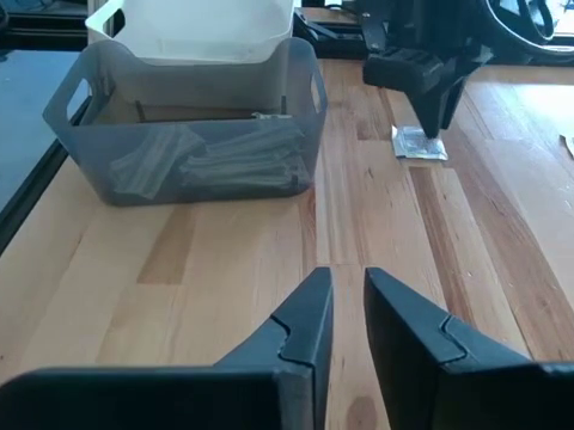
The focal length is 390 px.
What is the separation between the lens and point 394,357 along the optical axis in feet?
0.256

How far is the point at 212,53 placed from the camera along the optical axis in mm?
482

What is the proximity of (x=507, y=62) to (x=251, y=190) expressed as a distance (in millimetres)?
409

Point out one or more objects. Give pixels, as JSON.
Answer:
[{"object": "grey see-through bin", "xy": [195, 120]}]

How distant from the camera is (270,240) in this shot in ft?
0.968

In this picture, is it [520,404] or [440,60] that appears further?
[440,60]

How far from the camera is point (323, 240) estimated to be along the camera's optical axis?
294 millimetres

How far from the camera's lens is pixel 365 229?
30.1 centimetres

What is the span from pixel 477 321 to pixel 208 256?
0.190m

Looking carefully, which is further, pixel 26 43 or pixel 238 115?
pixel 26 43

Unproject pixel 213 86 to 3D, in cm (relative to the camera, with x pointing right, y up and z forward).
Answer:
(-7.1, 12.6, 38.5)

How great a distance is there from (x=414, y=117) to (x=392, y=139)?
0.166 ft

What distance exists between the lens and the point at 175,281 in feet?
0.893

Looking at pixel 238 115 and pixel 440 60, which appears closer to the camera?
pixel 440 60

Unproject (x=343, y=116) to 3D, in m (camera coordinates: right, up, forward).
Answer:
(0.061, 0.105, 0.410)

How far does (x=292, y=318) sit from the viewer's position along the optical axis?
73 mm

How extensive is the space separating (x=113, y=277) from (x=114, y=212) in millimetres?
65

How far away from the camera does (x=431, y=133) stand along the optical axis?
1.146ft
